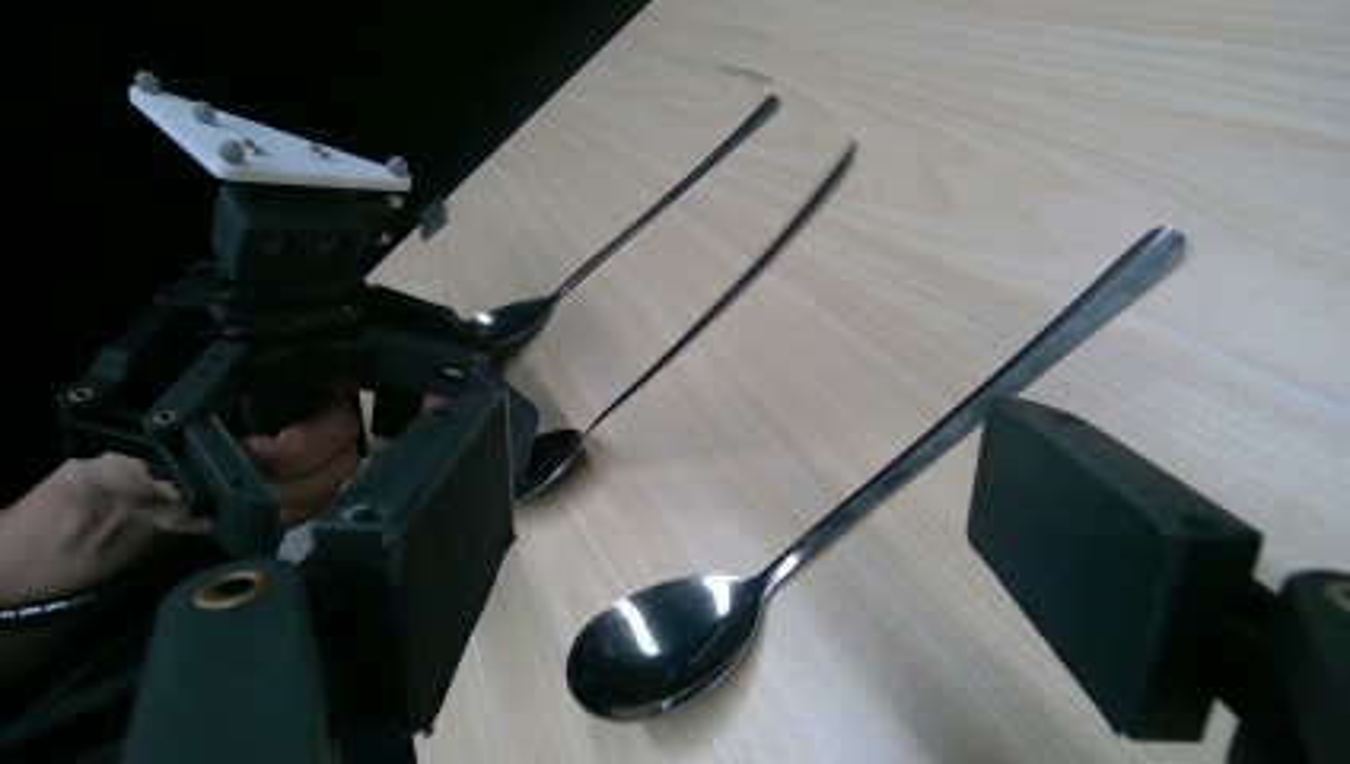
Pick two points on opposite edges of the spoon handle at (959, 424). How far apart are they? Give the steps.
Physical size ≈ 12.9 cm
Opposite edges: (782, 581), (1177, 234)
Size in the image = sqrt((1177 - 782)^2 + (581 - 234)^2) = 526 px
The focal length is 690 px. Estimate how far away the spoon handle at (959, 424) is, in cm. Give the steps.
Distance = focal length * physical size / size in the image = 690 * 12.9 / 526 = 16.9 cm
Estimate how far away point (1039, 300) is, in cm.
18.0
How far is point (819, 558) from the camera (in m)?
0.17
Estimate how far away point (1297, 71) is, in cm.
17.5
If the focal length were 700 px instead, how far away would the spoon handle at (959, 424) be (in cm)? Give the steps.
Distance = focal length * physical size / size in the image = 700 * 12.9 / 526 = 17.2 cm
